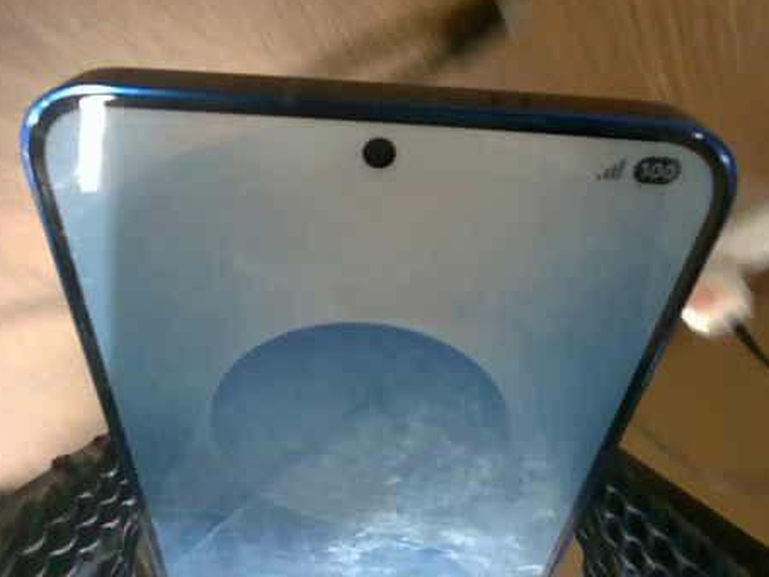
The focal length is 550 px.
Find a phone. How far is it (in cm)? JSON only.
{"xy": [381, 264], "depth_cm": 6.3}
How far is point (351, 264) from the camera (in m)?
0.063
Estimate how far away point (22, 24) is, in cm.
12.5
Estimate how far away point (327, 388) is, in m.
0.073
